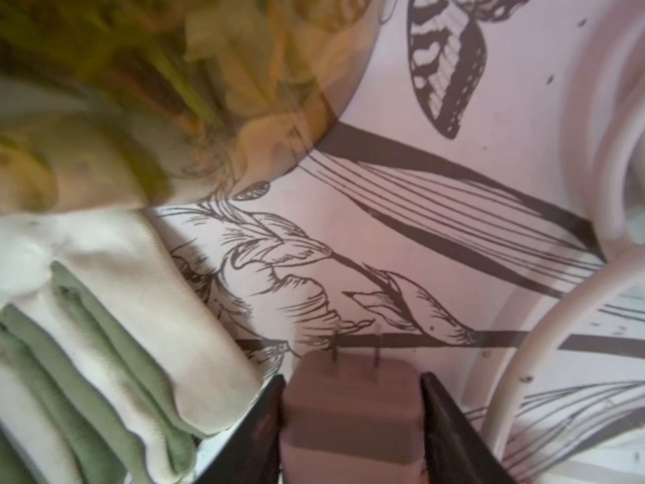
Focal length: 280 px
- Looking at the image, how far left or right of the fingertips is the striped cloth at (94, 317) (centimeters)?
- Roughly 9.4 cm left for the striped cloth at (94, 317).
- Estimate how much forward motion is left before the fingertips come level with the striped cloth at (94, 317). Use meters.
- Looks like 0.013 m.
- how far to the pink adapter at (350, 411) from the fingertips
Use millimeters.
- About 19 mm straight-line.
